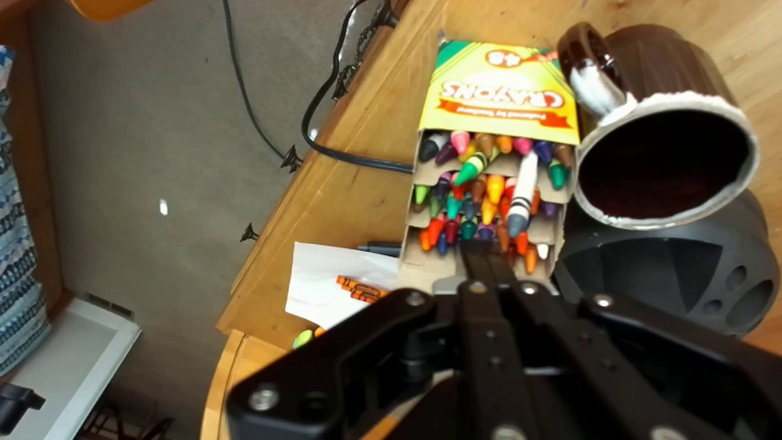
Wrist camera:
the brown mug max extent ... 10.2 centimetres
measured distance the crayon box seen at (501, 93) to the brown mug seen at (666, 151) ... 9.2 centimetres
the crayon box depth estimate ... 22.6 centimetres
